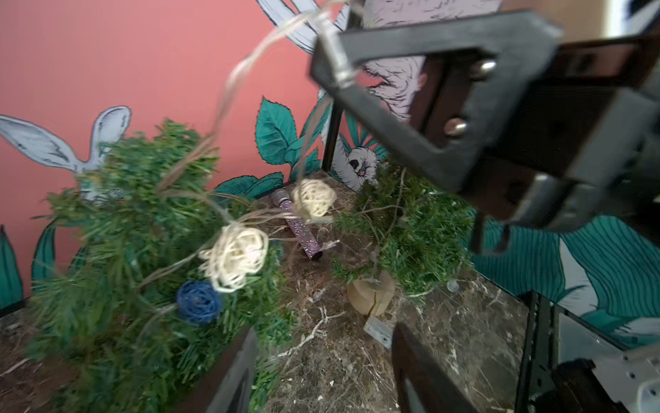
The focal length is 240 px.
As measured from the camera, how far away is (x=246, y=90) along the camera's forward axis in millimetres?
567

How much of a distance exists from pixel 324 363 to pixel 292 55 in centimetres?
66.8

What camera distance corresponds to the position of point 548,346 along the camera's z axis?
1.760 feet

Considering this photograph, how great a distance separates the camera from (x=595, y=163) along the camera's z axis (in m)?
0.078

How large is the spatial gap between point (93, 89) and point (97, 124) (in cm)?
5.3

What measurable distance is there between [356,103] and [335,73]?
13 mm

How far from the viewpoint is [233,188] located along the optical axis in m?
0.678

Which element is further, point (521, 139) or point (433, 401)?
point (521, 139)

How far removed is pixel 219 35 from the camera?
0.466 metres

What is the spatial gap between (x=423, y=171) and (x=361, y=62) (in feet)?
0.159

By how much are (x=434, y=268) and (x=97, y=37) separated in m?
0.591

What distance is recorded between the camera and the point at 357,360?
442 millimetres

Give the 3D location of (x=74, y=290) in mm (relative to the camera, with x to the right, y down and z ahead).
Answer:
(-172, 53, 154)

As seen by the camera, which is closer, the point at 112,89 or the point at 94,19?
the point at 94,19

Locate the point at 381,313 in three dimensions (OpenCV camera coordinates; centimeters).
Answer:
(10.9, 21.1, 51.2)

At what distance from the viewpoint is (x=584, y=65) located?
0.276ft

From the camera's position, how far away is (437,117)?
10.7cm

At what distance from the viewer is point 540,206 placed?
8.5cm

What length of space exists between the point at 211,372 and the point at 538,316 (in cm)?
77.6

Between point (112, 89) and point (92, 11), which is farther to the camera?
point (112, 89)

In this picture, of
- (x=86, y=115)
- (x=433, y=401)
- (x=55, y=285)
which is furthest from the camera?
(x=86, y=115)

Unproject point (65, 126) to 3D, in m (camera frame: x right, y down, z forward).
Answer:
(-0.422, -0.120, 0.360)

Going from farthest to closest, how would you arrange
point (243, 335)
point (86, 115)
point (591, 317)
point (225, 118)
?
point (591, 317), point (225, 118), point (86, 115), point (243, 335)
